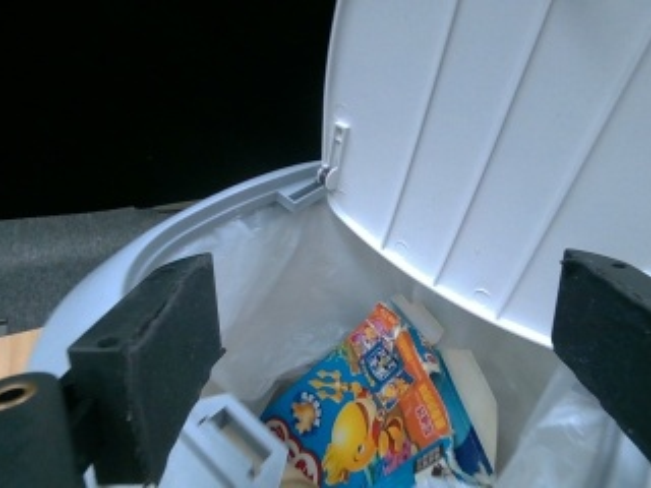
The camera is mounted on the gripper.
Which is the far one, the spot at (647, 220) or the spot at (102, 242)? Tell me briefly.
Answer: The spot at (102, 242) is further.
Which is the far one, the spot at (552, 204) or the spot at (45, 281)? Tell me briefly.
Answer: The spot at (45, 281) is further.
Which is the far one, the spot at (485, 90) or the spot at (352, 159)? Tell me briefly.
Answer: The spot at (352, 159) is further.
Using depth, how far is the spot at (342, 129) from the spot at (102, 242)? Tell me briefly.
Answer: It comes to 1.441 meters.
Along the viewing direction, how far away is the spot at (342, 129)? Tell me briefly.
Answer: That's 0.217 meters.
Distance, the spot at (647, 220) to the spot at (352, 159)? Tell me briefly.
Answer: About 0.127 meters, straight-line.
